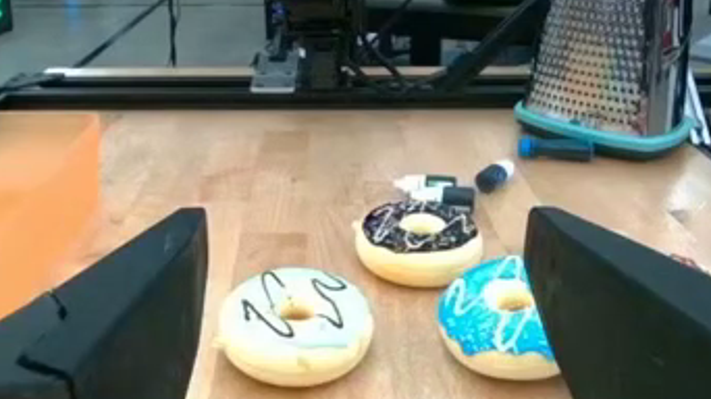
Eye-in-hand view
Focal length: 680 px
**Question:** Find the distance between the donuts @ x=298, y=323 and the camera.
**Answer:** 0.350 m.

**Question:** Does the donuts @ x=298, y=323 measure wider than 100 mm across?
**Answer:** No.

